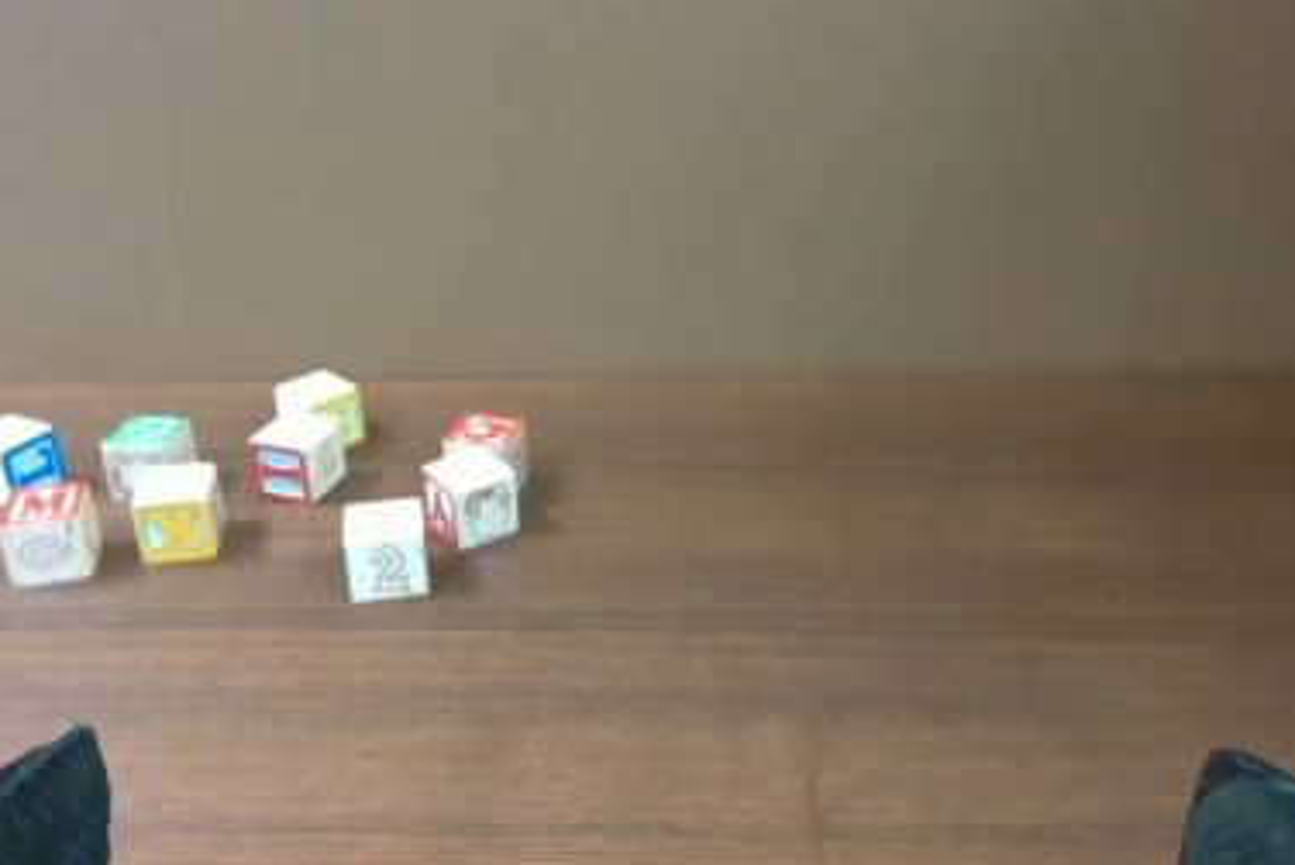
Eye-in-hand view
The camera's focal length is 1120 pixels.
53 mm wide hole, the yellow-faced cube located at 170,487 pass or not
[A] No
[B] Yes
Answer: B
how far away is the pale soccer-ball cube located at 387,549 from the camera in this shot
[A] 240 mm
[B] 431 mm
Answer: B
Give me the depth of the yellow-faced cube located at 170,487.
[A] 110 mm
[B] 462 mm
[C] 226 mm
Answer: B
